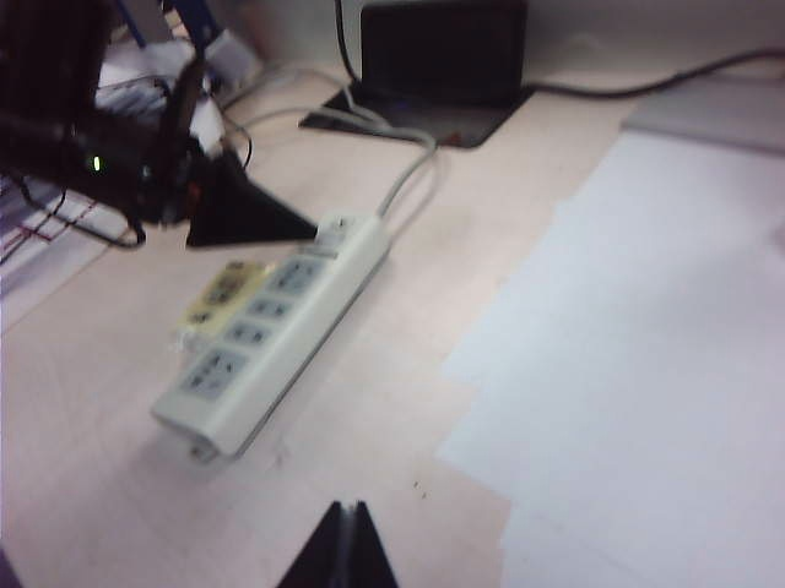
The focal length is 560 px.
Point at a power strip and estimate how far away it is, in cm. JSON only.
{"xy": [236, 382], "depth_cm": 33.0}
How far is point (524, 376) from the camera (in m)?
0.315
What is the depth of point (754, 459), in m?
0.247
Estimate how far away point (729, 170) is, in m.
0.389
